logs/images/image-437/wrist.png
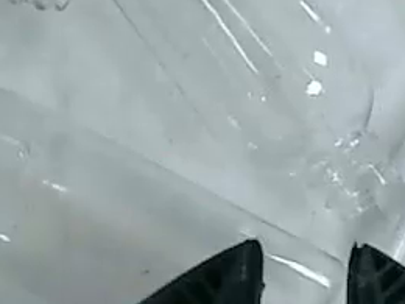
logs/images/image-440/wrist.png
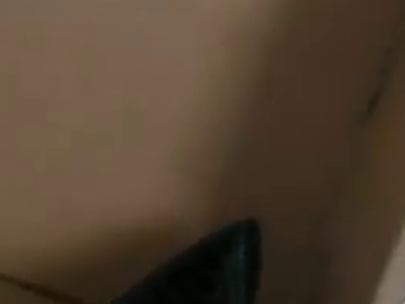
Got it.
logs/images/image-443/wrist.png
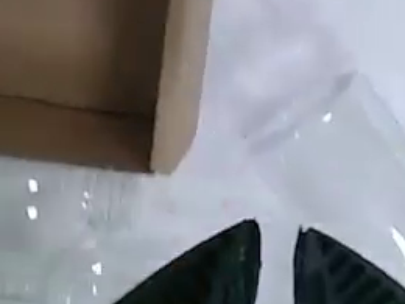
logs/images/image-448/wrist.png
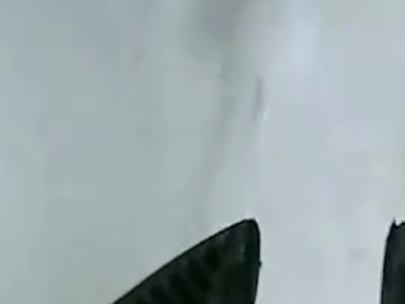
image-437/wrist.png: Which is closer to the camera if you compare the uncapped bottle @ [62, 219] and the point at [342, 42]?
The uncapped bottle @ [62, 219]
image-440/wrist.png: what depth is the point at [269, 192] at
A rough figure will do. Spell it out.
One hundred forty-eight millimetres
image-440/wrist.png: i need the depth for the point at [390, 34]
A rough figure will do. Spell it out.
One hundred forty-five millimetres
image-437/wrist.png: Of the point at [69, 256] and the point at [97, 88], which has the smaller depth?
The point at [69, 256]
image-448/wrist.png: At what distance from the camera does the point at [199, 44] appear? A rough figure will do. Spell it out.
Two hundred three millimetres
